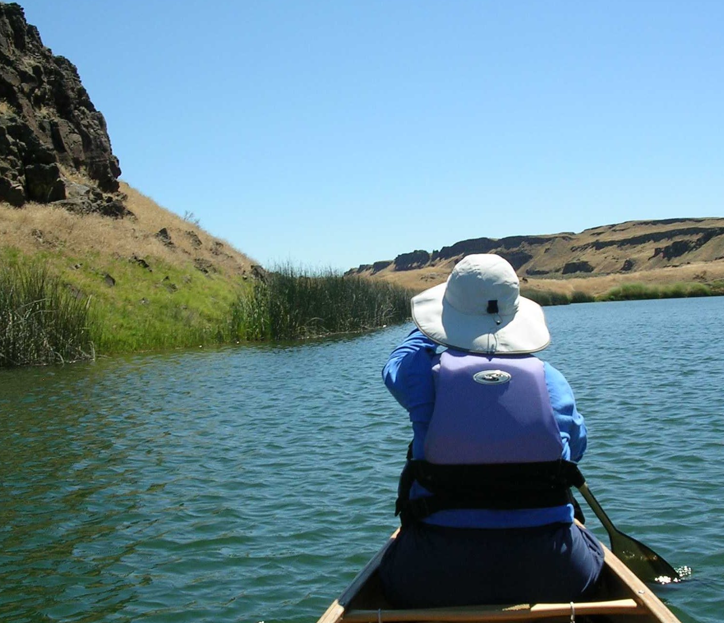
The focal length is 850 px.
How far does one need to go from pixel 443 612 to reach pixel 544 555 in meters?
0.56

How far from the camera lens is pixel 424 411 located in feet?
13.5

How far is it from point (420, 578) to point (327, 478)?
6.42m

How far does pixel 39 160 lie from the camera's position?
45.4 meters

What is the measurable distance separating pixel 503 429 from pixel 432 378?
17.1 inches

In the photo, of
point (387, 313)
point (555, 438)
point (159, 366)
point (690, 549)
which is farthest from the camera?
point (387, 313)

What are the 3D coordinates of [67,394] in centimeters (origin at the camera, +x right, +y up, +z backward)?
(-656, -186, -1891)

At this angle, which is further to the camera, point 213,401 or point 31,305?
point 31,305

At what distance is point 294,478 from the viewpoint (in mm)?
10517

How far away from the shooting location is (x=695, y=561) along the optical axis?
699 centimetres

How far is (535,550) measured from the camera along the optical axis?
13.2 feet

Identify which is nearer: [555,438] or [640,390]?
[555,438]

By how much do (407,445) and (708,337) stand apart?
19.8 m

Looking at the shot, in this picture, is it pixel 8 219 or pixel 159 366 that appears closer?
pixel 159 366

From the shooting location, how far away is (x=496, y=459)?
155 inches

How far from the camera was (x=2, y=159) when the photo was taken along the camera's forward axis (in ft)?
141

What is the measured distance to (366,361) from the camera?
2565 cm

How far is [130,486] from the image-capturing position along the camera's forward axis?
1044 centimetres

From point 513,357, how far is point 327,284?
36.3 m

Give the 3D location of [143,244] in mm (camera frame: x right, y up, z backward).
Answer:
(-11614, 3540, -45105)

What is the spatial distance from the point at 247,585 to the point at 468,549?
3.52m

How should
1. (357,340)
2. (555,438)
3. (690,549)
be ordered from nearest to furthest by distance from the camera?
(555,438) → (690,549) → (357,340)

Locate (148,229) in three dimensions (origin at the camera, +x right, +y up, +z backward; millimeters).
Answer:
(-12614, 4817, -50217)
